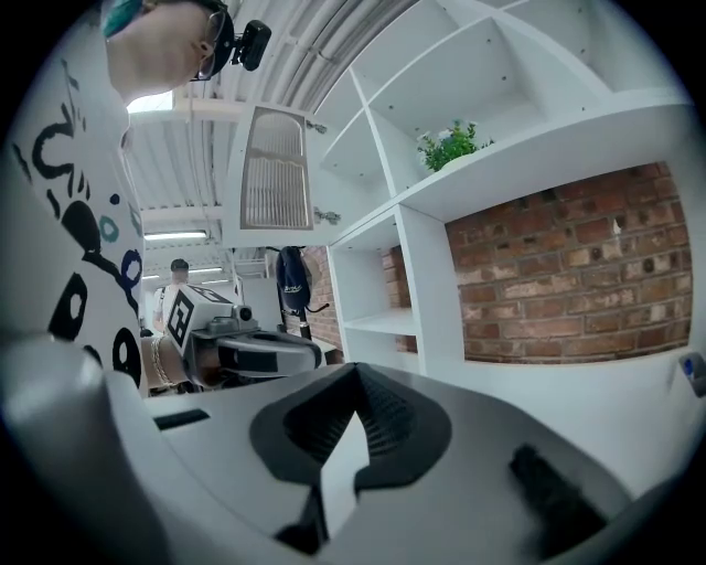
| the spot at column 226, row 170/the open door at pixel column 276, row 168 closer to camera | The open door at pixel column 276, row 168 |
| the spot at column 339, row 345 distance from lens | 116.6cm |
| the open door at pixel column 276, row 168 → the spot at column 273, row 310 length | 219.1cm |
